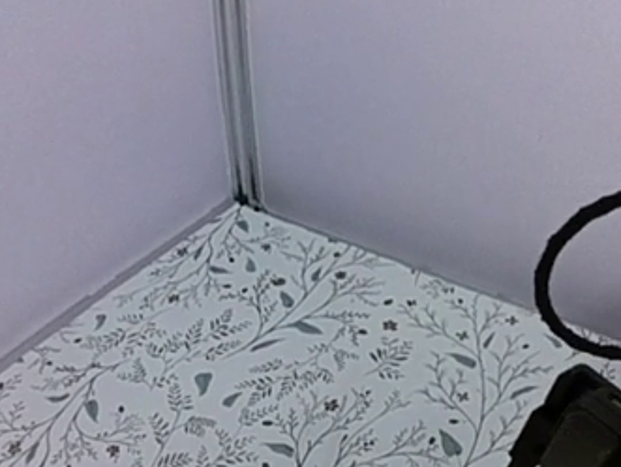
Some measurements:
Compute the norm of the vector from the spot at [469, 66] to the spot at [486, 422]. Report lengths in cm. ~37.4 cm
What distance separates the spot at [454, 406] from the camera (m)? ~0.587 m
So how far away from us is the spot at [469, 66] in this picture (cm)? ~66.3 cm
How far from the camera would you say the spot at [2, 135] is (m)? ~0.617 m
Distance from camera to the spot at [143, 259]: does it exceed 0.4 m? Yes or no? yes
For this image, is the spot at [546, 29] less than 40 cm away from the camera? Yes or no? no
